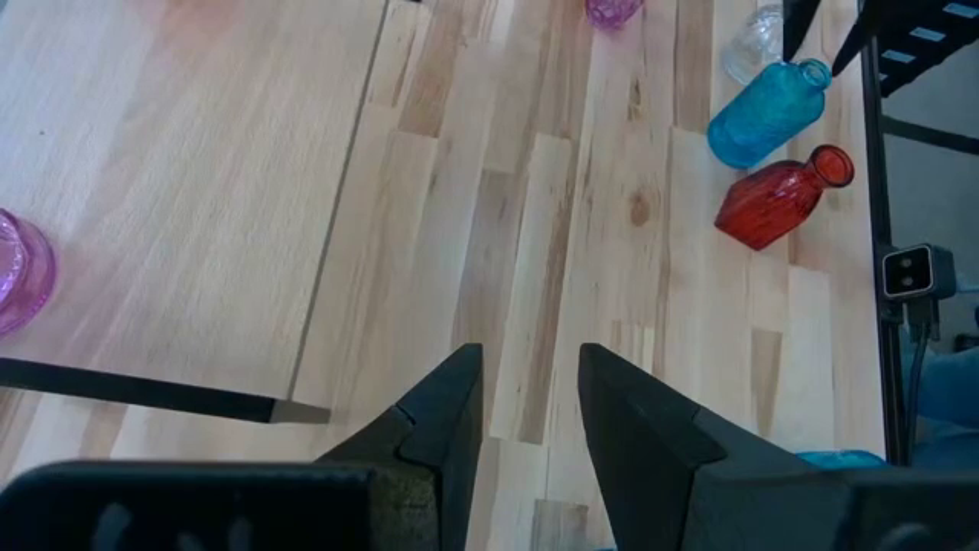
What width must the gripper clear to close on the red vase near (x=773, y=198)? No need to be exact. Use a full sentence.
Width-wise, the red vase near (x=773, y=198) comes in at 0.05 m.
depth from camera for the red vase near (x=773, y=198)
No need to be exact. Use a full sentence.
Along the camera's viewing axis, the red vase near (x=773, y=198) is 0.42 m out.
